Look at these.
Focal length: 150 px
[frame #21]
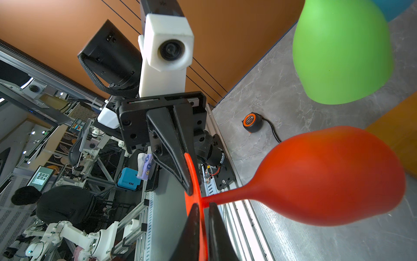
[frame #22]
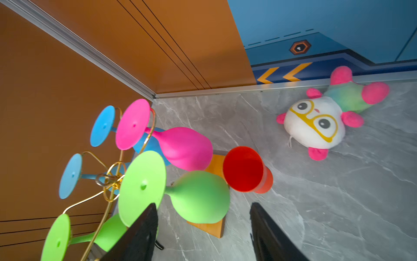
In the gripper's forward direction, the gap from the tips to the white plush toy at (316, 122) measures 230 millimeters.
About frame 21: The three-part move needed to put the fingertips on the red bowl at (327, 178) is 89 millimeters right, 10 millimeters up and 15 millimeters forward.
